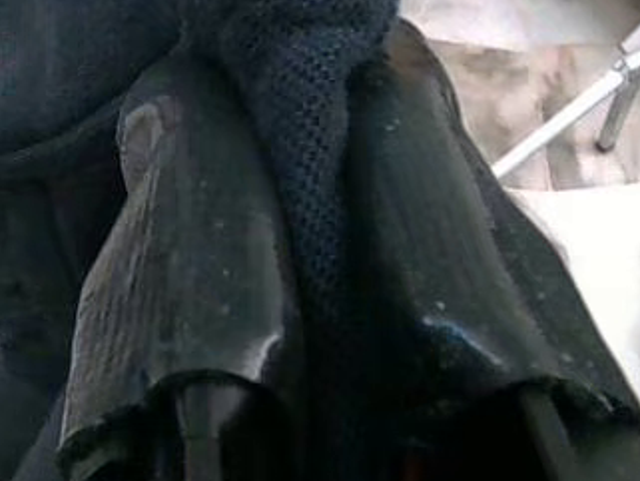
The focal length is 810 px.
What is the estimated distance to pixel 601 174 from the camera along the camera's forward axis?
4.336 feet

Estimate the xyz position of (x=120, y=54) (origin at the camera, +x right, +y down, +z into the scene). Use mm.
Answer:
(-28, -26, 111)

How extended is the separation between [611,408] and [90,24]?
8.5 centimetres

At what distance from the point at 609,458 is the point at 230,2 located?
0.050 metres

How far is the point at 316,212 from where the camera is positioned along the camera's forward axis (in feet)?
0.210

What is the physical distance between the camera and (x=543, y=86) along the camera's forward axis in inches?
53.64

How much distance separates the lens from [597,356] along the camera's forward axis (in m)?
0.069

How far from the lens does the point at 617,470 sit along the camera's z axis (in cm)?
7.5

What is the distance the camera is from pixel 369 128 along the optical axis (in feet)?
0.216

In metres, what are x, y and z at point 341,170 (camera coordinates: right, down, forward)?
(0.002, -0.006, 0.066)

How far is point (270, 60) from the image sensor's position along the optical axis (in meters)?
0.066

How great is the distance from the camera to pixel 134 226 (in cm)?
6.1

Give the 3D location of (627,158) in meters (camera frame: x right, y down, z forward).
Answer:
(0.483, -0.134, 1.359)

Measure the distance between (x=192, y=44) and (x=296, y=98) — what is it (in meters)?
0.013

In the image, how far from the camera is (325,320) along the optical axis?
0.207 feet

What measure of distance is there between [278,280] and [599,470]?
0.035 m
